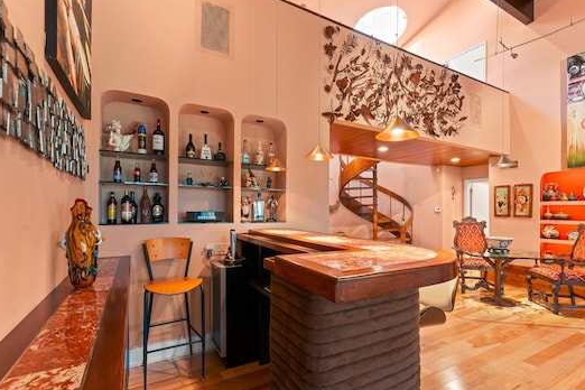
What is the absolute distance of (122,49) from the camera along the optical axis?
285 cm

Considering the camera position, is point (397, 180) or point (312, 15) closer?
point (312, 15)

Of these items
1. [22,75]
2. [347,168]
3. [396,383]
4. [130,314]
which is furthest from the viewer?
[347,168]

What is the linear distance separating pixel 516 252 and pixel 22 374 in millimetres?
5448

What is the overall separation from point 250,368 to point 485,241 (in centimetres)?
412

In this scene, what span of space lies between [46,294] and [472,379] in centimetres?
308

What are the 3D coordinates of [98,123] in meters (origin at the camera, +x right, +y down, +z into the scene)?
(-1.73, -0.63, 2.71)

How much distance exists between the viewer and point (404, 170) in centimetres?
911

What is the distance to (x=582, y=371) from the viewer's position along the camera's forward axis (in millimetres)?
2490

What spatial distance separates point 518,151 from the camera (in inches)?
241

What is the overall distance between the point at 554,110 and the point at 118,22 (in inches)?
281

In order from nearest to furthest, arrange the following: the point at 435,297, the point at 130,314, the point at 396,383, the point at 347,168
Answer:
the point at 396,383 < the point at 435,297 < the point at 130,314 < the point at 347,168

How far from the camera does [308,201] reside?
3780 millimetres

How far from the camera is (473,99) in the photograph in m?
5.79

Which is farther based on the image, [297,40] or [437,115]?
[437,115]

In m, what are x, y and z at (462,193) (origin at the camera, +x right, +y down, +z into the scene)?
(4.74, -0.03, 8.12)

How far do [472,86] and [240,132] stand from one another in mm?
4911

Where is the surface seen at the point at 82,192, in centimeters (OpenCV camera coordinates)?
(-173, -2, 248)

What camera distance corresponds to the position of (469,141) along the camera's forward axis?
18.6 ft

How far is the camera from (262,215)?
360 cm

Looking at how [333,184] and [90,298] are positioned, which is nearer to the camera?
[90,298]

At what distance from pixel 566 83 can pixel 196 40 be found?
6.45 meters

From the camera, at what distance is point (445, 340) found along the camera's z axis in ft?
10.4
